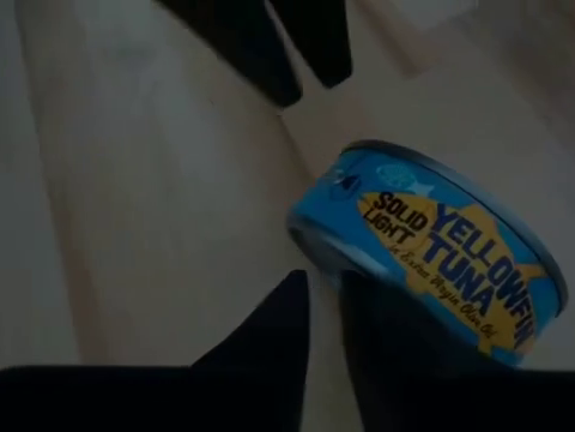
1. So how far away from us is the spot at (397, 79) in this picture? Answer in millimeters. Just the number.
212
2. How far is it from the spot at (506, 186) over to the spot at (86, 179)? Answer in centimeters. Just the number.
21.9
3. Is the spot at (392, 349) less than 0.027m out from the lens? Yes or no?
No.
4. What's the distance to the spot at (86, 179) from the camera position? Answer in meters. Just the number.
0.220
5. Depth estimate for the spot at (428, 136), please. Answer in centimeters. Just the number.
19.5
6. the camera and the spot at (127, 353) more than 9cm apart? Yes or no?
Yes.
